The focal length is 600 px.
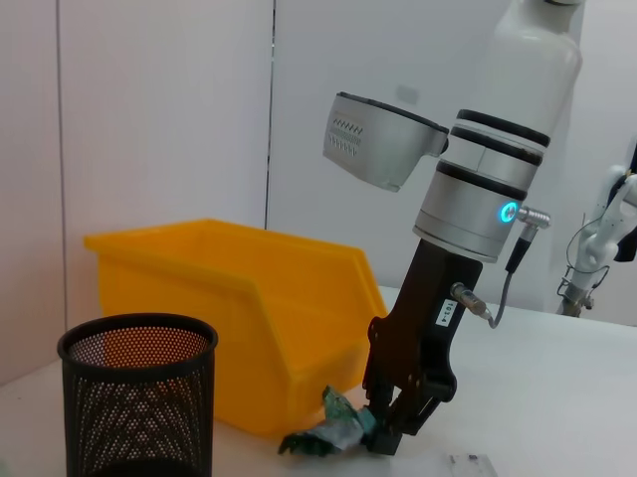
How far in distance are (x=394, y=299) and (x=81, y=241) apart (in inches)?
15.77

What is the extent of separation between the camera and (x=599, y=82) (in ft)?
7.61

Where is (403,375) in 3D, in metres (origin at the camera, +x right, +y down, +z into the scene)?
(0.057, 0.084, 0.379)

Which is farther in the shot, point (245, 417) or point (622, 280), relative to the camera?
point (622, 280)

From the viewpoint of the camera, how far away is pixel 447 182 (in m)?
0.35

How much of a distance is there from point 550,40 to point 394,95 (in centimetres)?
48.2

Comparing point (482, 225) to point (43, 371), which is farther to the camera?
point (43, 371)

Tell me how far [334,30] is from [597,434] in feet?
1.91

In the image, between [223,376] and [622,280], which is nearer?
[223,376]

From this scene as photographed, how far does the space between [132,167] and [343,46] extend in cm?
35.9

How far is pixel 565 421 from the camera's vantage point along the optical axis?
48.3 centimetres

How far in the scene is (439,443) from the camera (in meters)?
0.44

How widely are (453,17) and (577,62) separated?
1.531 ft

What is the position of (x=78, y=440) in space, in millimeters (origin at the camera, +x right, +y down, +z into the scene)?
(-117, 100, 307)

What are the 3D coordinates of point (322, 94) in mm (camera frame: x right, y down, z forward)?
(15, -202, 833)

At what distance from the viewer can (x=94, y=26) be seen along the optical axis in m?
0.52

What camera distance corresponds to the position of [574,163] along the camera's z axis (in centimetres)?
239.9

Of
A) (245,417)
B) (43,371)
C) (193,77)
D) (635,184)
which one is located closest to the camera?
(245,417)

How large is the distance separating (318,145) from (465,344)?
35.4 cm

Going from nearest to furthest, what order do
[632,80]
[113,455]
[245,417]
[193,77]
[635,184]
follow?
[113,455] < [245,417] < [193,77] < [635,184] < [632,80]

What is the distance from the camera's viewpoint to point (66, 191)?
0.52m

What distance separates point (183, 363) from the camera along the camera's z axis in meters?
0.30

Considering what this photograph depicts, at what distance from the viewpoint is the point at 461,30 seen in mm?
759
